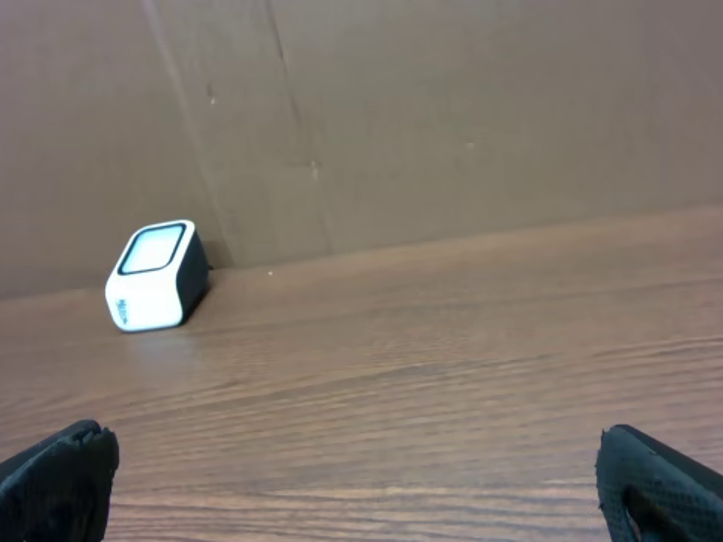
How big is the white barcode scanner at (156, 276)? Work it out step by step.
Real size ≈ 12.1 cm
Edges: (106, 285), (209, 267)
Size in the image = √((209 − 106)² + (285 − 267)²) = 105 px
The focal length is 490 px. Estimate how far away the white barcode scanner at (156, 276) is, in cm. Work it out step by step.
Distance = focal length × real size / size in the image = 490 × 12.1 / 105 = 56.5 cm
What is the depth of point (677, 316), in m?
0.394
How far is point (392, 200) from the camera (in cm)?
61.8
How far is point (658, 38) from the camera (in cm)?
49.7
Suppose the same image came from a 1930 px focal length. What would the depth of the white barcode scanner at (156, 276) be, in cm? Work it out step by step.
Distance = focal length × real size / size in the image = 1930 × 12.1 / 105 = 222.4 cm
